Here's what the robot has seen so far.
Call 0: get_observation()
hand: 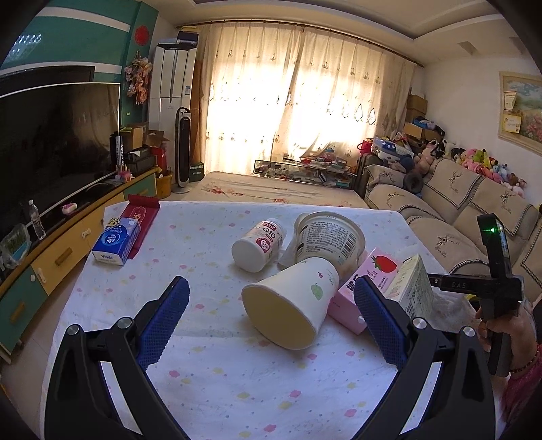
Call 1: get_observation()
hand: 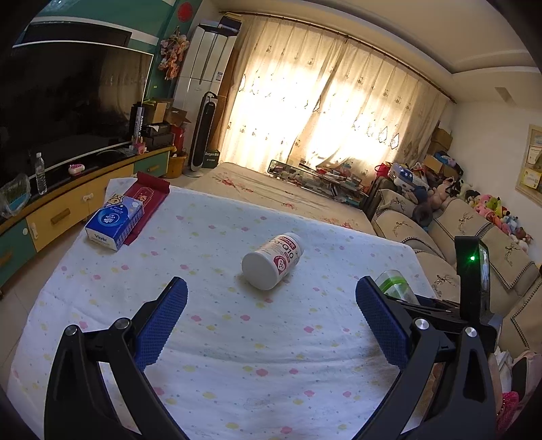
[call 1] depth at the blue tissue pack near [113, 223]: 20.1 cm
